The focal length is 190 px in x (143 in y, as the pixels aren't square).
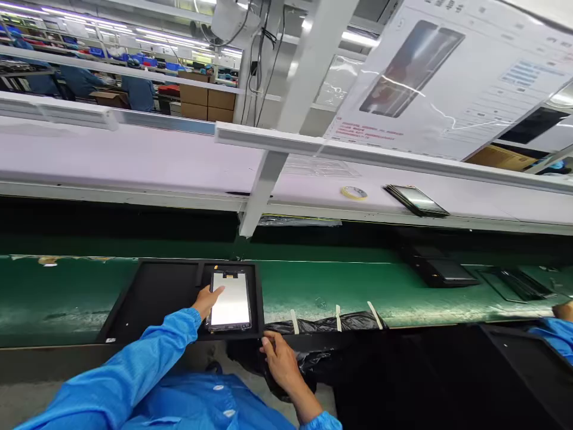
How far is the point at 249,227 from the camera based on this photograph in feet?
1.781

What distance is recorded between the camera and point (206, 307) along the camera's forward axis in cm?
47.5

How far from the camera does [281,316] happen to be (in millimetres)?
725

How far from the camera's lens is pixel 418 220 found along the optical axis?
28.20 inches

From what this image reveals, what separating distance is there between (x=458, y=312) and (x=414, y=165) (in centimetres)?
116.1

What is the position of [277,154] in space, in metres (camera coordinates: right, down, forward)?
(-0.019, -0.149, 0.343)

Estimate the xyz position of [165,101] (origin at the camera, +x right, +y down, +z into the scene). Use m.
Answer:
(-3.712, -4.614, 4.967)

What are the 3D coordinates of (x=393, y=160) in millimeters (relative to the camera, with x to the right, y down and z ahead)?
(181, -127, 361)

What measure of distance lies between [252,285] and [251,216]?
0.366m

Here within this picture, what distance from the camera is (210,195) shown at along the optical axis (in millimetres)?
438

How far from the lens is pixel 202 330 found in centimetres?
47.3

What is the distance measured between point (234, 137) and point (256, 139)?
0.032m

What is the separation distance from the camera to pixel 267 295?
0.764 metres

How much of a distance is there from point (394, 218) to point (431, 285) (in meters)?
0.742

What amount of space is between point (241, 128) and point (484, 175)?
488 mm

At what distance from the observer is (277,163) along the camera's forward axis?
0.359 meters

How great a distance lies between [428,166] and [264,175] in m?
0.302

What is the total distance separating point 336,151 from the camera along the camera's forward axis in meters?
0.318
